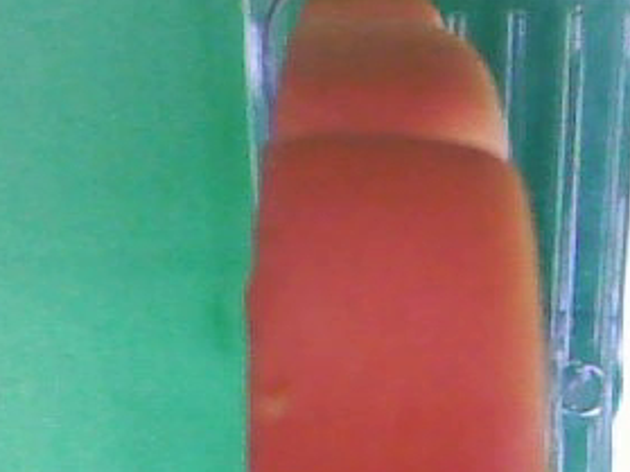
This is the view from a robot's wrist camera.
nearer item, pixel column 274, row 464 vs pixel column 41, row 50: pixel column 274, row 464
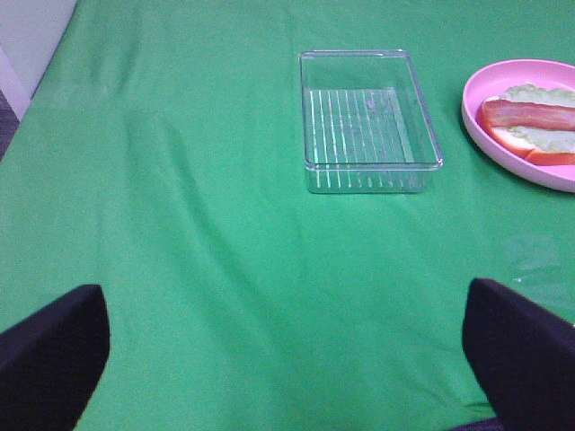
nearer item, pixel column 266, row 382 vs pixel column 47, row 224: pixel column 266, row 382
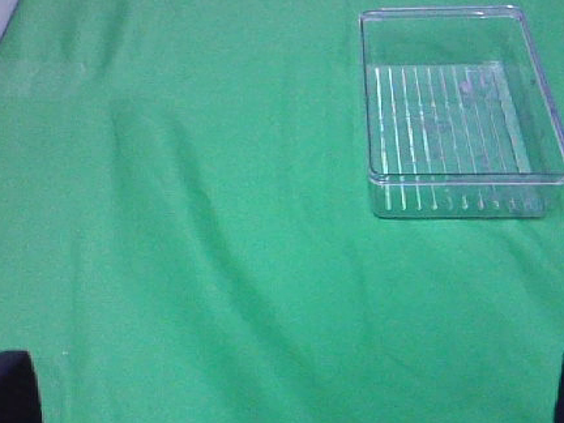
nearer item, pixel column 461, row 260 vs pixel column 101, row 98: pixel column 461, row 260
